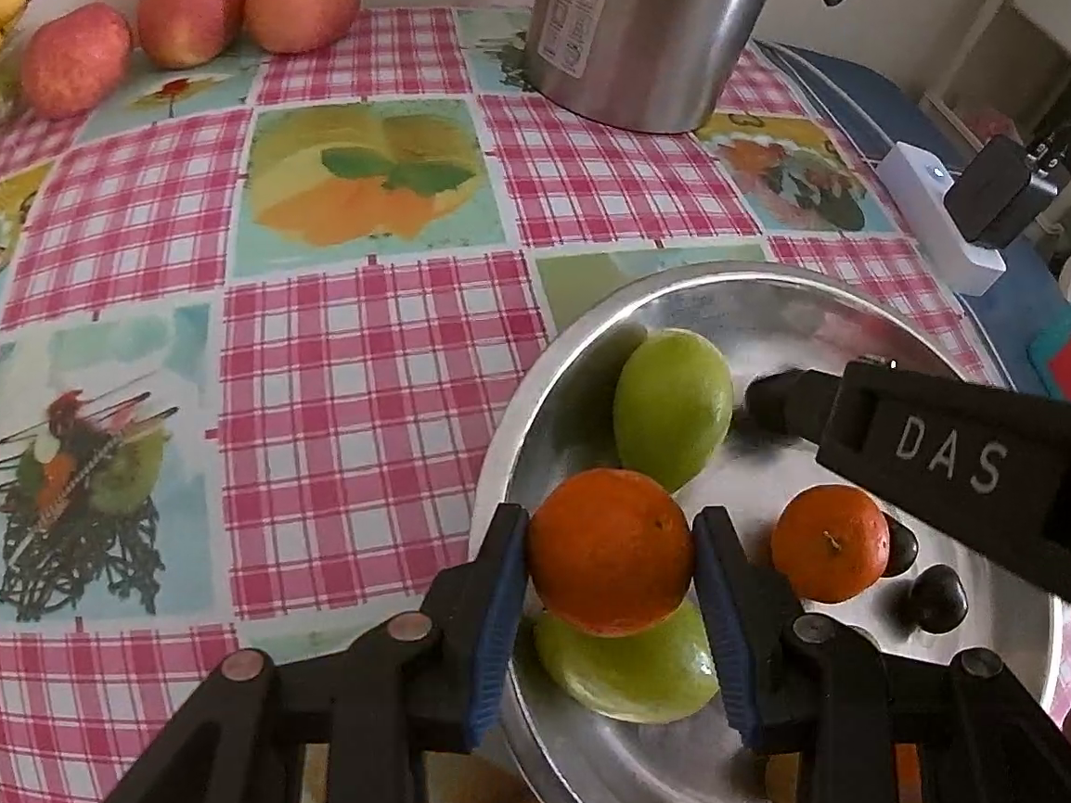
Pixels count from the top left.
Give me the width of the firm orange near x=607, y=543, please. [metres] 0.033m wide.
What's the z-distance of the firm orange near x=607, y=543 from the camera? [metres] Roughly 0.103m.
